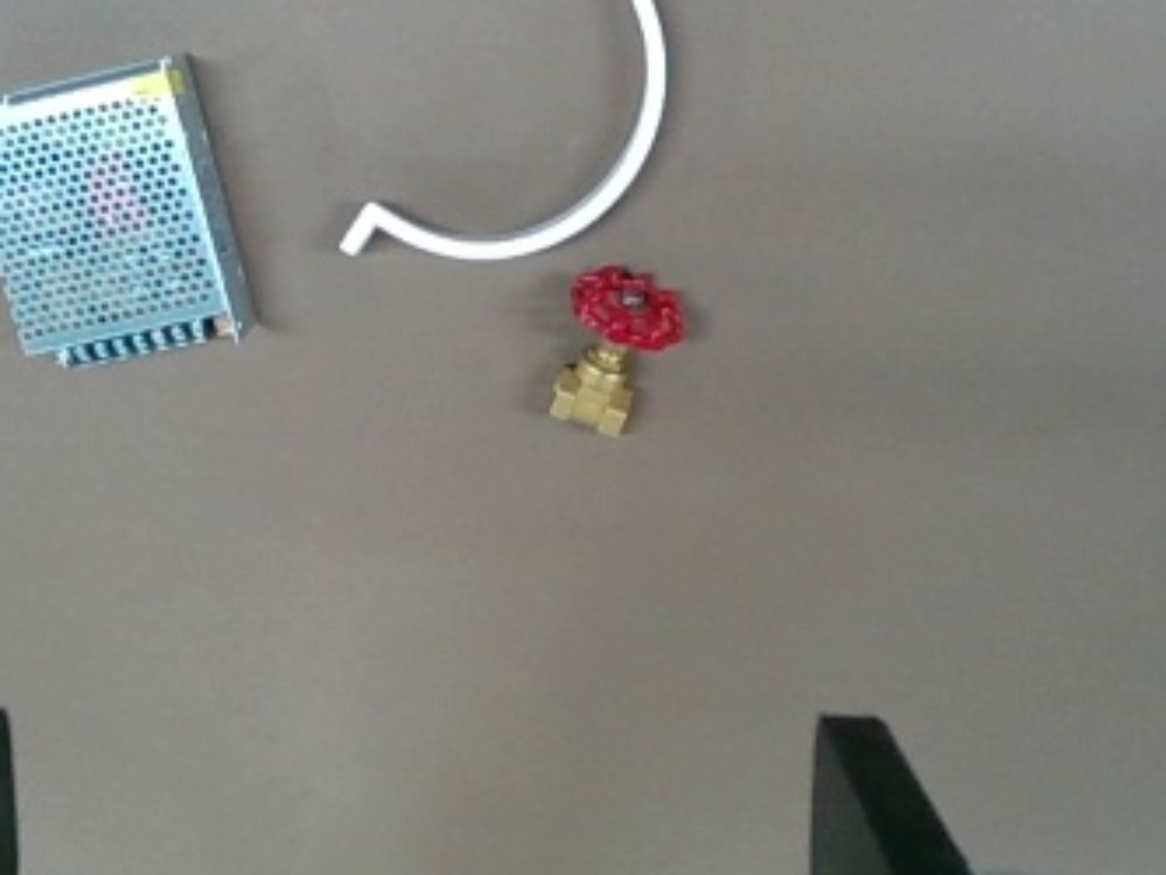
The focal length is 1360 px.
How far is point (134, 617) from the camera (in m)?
0.675
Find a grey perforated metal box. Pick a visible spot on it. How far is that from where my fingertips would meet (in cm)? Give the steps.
Where the fingertips would meet: pixel (412, 790), depth: about 16.4 cm
Grey perforated metal box: pixel (92, 176), depth: about 58.8 cm
Forward = object depth - fingertip depth = 58.8 - 16.4 = 42.4 cm
Right of the fingertips: about -16.5 cm
Down from the fingertips: about -10.6 cm
Total distance = sqrt(forward^2 + right^2 + down^2) = sqrt(42.4^2 + (-16.5)^2 + (-10.6)^2) = 46.7 cm
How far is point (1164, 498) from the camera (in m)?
0.633
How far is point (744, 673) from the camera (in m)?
0.664
